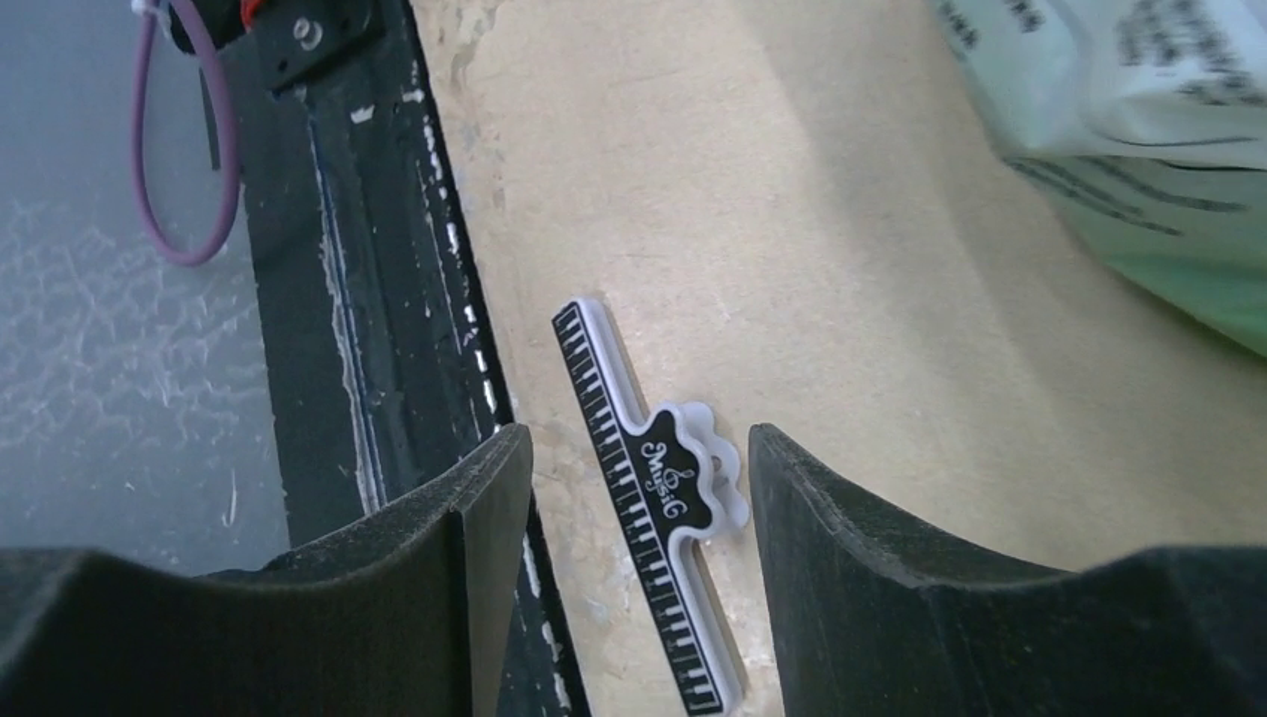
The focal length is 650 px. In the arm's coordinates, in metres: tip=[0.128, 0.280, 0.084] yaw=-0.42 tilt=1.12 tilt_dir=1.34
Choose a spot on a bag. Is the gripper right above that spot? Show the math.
Bag: at (1115, 82)
Where the gripper would land: (705, 449)
Offset right in the picture: about 0.094 m
Offset up in the picture: about 0.053 m
Picture right, in the arm's axes = (cos(yaw), sin(yaw)) = (cos(-0.42), sin(-0.42)) = (0.913, -0.408)
Picture up, in the arm's axes = (-sin(yaw), cos(yaw)) = (0.408, 0.913)
Move = offset right * picture right + offset up * picture up = 0.094 * (0.913, -0.408) + 0.053 * (0.408, 0.913) = (0.107, 0.010) m
Target = tip + move = (0.128, 0.280) + (0.107, 0.010) = (0.235, 0.290) m
Length of the move = sqrt(0.107^2 + 0.010^2) = 0.107 m
Lined up (within 0.02 m)? 0.107 >= 0.02, so no
